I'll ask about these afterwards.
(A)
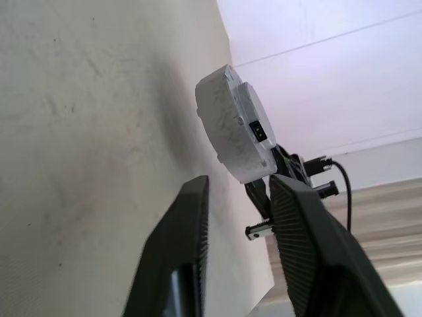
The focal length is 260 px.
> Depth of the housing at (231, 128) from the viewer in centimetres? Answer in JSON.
{"value_cm": 16.9}
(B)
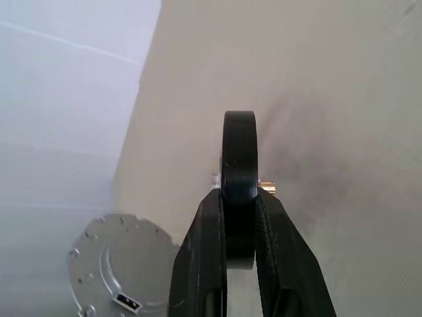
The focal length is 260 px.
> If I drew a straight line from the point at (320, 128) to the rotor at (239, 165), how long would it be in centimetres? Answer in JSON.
{"value_cm": 7.9}
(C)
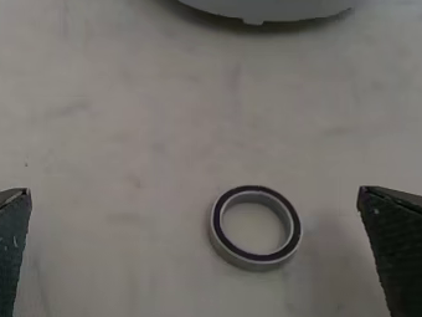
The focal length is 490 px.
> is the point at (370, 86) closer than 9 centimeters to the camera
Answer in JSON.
{"value": false}
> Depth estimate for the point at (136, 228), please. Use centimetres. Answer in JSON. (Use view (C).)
{"value_cm": 11.1}
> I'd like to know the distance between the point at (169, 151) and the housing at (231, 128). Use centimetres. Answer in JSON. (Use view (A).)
{"value_cm": 5.6}
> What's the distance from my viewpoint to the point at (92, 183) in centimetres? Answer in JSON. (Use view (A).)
{"value_cm": 11.7}
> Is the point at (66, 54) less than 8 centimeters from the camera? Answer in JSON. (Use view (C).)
{"value": false}
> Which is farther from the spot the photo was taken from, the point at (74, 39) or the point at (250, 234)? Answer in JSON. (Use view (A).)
{"value": "point at (250, 234)"}
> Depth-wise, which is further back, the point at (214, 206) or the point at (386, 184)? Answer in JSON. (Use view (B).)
{"value": "point at (386, 184)"}
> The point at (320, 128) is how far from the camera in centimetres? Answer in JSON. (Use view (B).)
{"value_cm": 14.5}
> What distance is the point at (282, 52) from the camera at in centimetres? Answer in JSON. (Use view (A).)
{"value_cm": 77.7}
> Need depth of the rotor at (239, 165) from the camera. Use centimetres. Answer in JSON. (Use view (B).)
{"value_cm": 9.0}
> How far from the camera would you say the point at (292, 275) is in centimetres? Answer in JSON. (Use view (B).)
{"value_cm": 6.3}
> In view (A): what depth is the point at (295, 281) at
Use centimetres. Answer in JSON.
{"value_cm": 7.1}
